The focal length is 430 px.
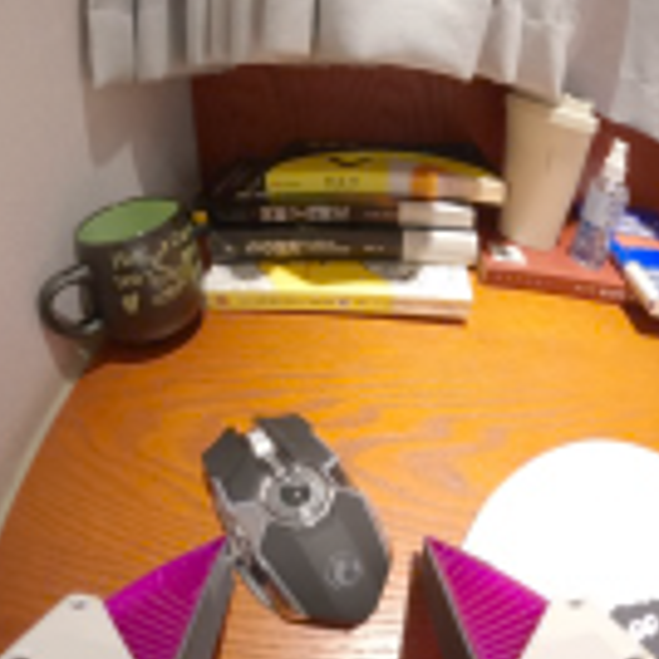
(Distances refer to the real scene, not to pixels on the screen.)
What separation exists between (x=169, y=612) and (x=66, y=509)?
0.533ft

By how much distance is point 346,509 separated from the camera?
0.174m

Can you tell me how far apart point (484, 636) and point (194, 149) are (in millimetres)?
536

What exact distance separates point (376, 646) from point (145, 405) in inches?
8.21

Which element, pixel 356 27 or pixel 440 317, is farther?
pixel 440 317

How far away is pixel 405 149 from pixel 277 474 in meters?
0.359

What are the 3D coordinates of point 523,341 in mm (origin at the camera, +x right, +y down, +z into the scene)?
(157, 7, 324)

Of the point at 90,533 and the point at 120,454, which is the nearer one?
the point at 90,533

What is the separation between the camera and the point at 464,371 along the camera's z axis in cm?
29.6

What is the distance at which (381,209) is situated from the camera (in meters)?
0.344

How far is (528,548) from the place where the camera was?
185 millimetres

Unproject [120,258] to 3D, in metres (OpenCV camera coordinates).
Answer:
(-0.133, -0.049, 0.251)

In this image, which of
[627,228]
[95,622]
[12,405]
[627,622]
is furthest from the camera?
[627,228]

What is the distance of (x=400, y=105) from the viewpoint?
0.438m

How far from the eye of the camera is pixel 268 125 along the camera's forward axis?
464 mm

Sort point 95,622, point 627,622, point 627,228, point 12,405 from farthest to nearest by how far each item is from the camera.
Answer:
point 627,228, point 12,405, point 627,622, point 95,622

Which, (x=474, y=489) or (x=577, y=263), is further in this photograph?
(x=577, y=263)

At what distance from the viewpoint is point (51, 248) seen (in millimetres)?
254

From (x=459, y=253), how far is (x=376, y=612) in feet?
0.901

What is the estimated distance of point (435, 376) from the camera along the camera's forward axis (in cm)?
29.2

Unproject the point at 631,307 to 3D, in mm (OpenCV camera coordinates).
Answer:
(322, -34, 375)

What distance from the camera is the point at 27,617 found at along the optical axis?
144 millimetres

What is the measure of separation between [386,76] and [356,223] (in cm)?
21.2
